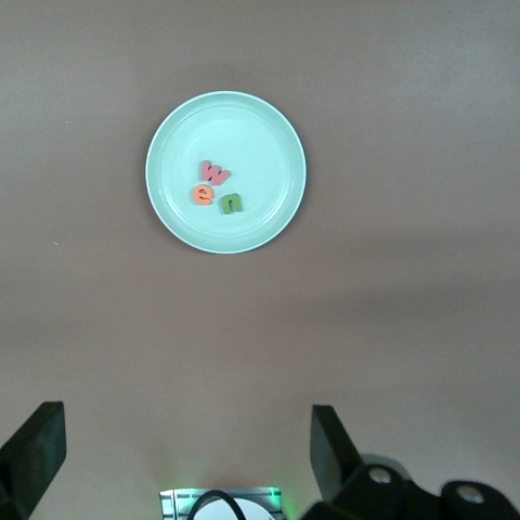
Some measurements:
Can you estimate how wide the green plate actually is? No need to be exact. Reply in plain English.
My estimate is 20 cm.
